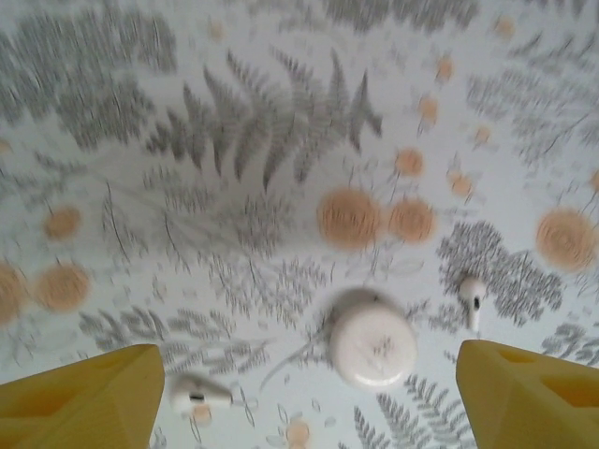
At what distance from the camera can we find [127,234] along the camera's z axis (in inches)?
8.71

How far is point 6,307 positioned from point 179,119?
5.93 inches

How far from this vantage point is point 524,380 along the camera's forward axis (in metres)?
0.071

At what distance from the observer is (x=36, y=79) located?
0.778 feet

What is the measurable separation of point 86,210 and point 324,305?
15.7 cm

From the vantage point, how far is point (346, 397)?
0.694 ft

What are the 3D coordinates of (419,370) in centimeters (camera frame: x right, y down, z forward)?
(7.0, 8.7, 21.7)

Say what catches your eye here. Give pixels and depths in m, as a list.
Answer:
- white earbud (198, 396): 0.197 m
- white charging case (374, 344): 0.198 m

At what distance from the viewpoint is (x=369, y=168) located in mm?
241

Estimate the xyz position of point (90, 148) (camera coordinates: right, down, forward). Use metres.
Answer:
(-0.135, -0.049, 0.230)

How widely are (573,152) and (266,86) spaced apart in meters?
0.220

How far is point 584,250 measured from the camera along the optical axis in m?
0.240

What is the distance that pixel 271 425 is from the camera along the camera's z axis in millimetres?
206

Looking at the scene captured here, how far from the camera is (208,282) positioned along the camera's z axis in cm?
21.9

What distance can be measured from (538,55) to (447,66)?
73 millimetres

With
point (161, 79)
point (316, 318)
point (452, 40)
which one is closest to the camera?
point (316, 318)

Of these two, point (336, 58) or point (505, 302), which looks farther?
point (336, 58)

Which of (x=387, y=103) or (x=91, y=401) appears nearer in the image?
(x=91, y=401)
